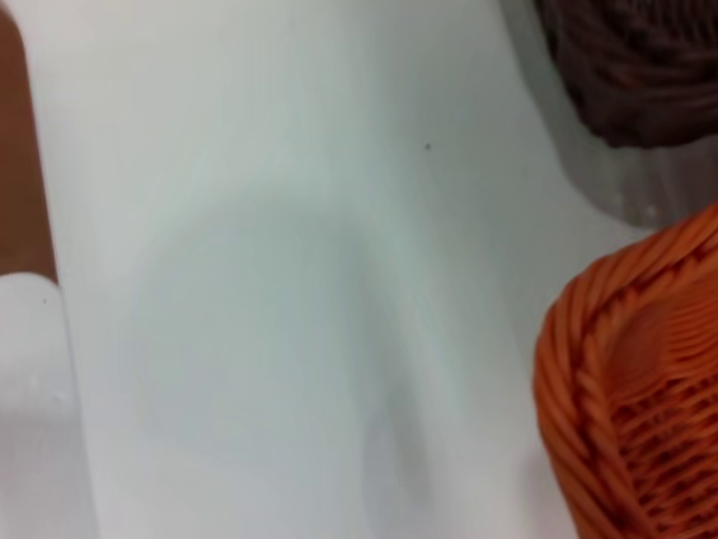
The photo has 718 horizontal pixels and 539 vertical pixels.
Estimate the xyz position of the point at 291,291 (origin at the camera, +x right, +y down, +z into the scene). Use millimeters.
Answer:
(-23, 8, 262)

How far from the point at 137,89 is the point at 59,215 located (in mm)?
52

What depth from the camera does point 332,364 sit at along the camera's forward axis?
25.7 cm

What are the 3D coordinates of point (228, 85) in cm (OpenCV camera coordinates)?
(-4.7, -6.6, 27.9)

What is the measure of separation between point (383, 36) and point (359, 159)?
5.1cm

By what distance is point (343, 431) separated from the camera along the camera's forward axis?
0.252 m

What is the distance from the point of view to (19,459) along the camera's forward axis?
242 mm

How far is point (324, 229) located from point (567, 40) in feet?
0.346

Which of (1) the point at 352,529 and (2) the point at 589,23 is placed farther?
(1) the point at 352,529

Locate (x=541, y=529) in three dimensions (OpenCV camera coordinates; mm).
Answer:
(59, 84, 249)

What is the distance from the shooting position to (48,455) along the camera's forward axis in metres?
0.243

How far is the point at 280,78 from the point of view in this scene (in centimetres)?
28.2

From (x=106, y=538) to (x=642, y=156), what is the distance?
0.741ft

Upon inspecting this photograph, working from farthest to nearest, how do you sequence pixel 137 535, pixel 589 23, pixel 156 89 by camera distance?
1. pixel 156 89
2. pixel 137 535
3. pixel 589 23

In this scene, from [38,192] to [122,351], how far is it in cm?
6.2

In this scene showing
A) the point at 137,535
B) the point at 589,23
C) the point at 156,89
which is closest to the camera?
the point at 589,23

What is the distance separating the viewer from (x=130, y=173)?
0.268 m

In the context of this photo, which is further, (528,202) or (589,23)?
(528,202)

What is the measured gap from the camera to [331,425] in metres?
0.252

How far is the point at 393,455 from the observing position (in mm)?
251

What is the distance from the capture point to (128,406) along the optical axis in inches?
9.79

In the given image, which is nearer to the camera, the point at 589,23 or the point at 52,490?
the point at 589,23

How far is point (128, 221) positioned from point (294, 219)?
5.5 centimetres
